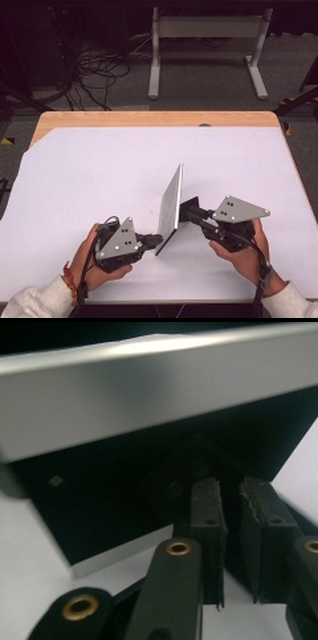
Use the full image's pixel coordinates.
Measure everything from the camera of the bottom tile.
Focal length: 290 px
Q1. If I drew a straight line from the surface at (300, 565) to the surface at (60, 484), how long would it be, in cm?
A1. 9.4

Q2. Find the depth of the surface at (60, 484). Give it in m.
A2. 0.121

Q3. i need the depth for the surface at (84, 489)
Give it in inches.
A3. 5.1

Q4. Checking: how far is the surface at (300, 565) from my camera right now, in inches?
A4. 2.4

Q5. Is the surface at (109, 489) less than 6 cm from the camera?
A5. No

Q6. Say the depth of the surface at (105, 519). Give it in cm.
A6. 15.6

